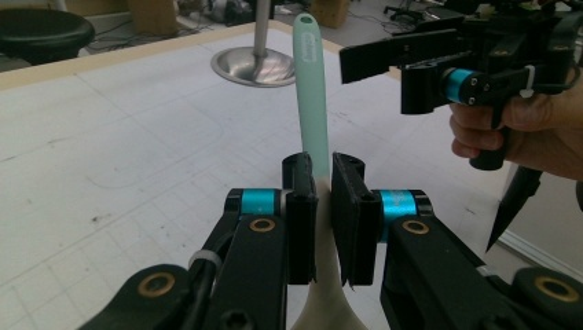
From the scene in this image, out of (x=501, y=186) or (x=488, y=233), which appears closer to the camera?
(x=488, y=233)

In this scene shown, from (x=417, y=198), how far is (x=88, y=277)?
22.2cm

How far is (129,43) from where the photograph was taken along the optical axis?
1.98 metres

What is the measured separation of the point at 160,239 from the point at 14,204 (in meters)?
0.12

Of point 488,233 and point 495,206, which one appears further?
point 495,206

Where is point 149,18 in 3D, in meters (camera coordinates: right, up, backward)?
(-0.989, 1.017, -2.057)

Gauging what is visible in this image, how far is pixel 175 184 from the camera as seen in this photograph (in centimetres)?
27.3

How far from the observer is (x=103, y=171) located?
0.27m

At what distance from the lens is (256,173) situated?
0.984ft

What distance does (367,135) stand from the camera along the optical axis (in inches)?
15.05

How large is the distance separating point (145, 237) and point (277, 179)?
0.13 metres

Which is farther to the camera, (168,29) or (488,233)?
(168,29)

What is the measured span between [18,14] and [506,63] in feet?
4.62

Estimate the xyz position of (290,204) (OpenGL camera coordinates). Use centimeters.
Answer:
(0.0, -0.9, -7.2)

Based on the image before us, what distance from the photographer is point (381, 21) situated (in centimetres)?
335.5

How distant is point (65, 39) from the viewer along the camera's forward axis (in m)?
0.94

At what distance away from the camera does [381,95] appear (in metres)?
0.47

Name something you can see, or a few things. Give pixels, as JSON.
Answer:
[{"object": "handle", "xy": [311, 88]}]
